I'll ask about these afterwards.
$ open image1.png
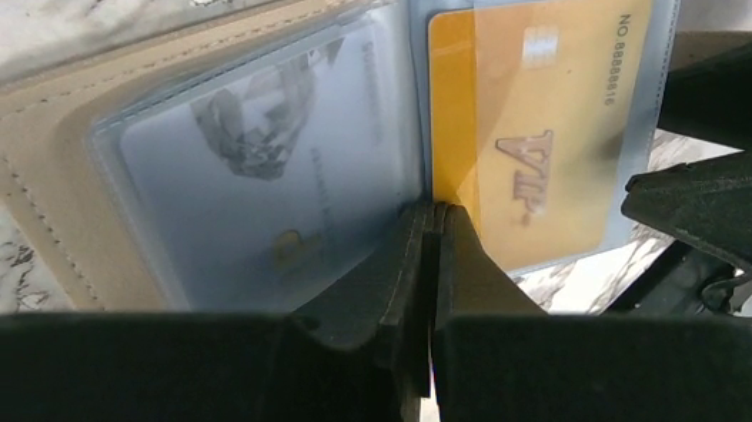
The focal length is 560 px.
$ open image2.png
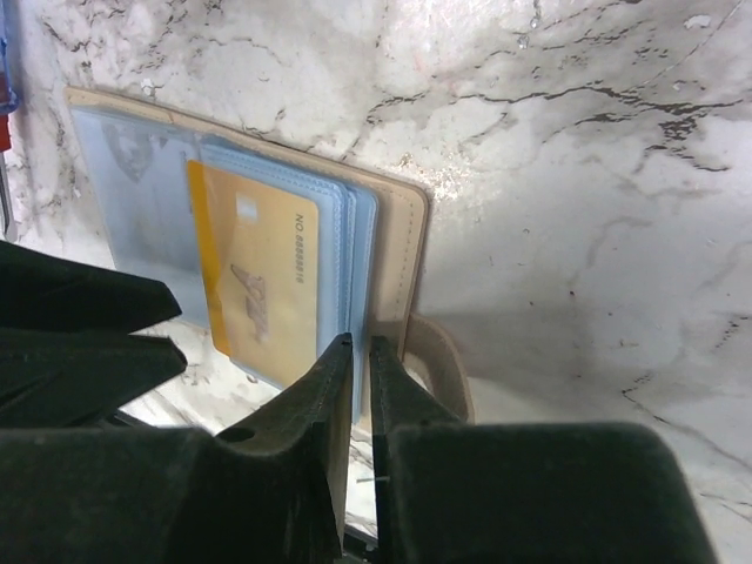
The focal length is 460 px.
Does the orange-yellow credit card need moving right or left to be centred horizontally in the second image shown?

right

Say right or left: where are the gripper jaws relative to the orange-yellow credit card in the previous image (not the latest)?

left

